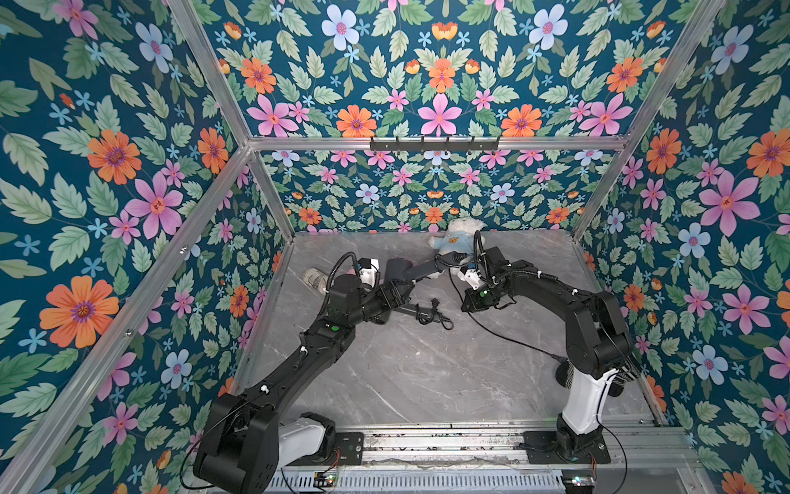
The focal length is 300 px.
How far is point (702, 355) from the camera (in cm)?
73.3
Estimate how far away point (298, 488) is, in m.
0.706
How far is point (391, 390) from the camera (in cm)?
85.0
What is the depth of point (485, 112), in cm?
88.7
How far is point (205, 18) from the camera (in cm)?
71.9
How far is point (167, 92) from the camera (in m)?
0.683
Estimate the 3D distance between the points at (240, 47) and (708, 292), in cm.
129.9
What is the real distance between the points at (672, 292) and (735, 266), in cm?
18.0
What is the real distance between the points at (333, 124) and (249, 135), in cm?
27.1
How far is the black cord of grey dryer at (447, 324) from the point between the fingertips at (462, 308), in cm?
7.0
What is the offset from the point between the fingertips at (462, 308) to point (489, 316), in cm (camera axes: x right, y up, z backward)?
9.5, -3.2, -4.8
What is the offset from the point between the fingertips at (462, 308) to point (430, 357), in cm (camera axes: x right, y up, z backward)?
-10.1, -14.1, 3.5
